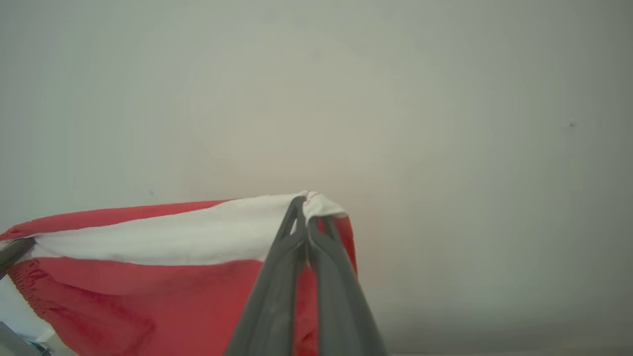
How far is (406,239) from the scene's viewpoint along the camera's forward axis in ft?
1.17

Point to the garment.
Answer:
[148,292]

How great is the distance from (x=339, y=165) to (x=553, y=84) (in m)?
0.26

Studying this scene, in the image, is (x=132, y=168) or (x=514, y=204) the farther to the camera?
(x=132, y=168)

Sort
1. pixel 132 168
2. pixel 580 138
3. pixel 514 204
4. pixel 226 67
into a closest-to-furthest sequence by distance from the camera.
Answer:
pixel 580 138 < pixel 514 204 < pixel 226 67 < pixel 132 168

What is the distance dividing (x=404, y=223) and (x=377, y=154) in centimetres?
10.8

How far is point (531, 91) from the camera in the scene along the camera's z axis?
0.853 feet

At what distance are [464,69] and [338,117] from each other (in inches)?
6.12

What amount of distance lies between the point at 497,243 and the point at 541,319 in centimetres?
14.7

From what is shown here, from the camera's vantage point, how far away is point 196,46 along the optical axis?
12.92 inches

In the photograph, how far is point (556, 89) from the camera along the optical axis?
0.25m

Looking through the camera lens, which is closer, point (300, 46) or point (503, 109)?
point (503, 109)

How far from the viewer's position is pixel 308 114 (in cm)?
33.2

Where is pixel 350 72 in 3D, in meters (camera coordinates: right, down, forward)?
(0.042, -0.156, 0.305)

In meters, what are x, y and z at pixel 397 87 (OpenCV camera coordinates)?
(0.098, -0.134, 0.295)

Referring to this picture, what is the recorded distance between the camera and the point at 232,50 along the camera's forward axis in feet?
1.06

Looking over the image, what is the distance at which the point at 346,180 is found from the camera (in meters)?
0.34

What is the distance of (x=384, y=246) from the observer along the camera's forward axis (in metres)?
0.38
